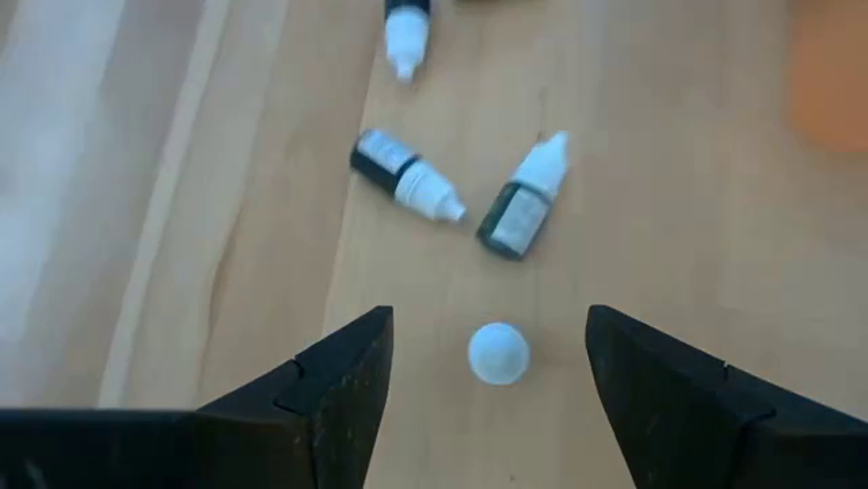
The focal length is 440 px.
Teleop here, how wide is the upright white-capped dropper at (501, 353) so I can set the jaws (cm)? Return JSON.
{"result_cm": 1.8}

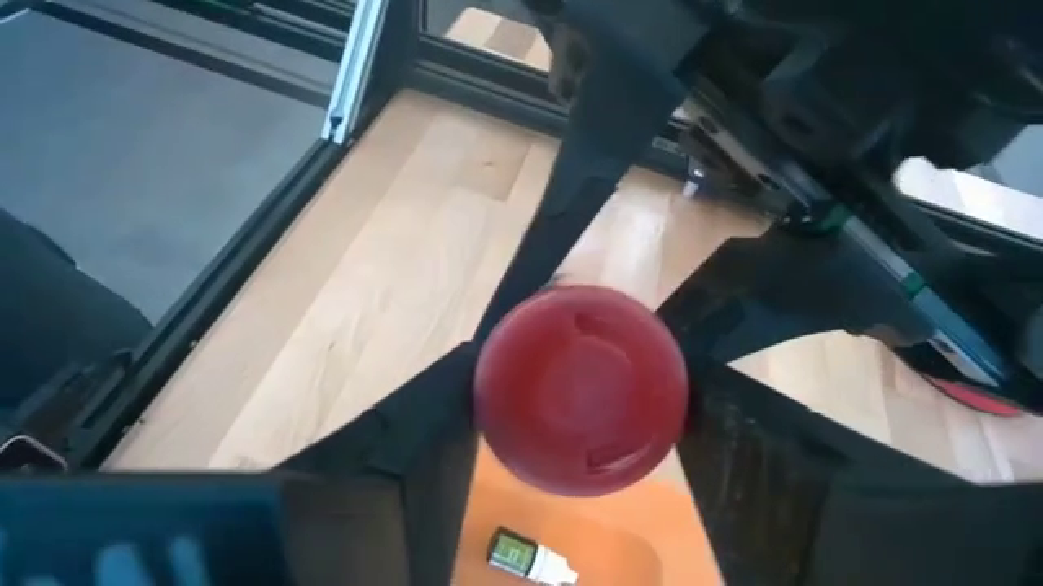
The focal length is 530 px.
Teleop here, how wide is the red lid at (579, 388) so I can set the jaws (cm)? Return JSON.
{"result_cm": 3.7}

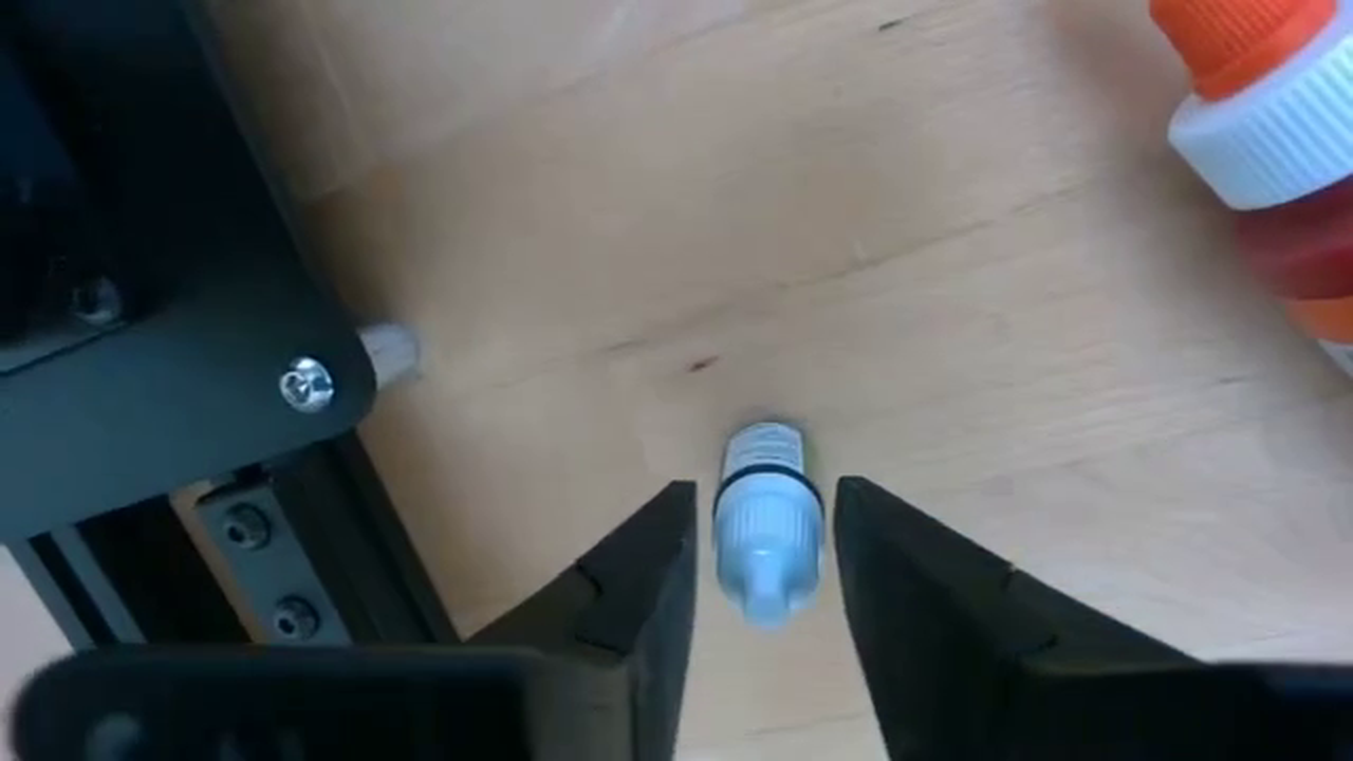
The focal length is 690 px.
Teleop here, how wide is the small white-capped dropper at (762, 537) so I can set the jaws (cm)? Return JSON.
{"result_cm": 1.7}

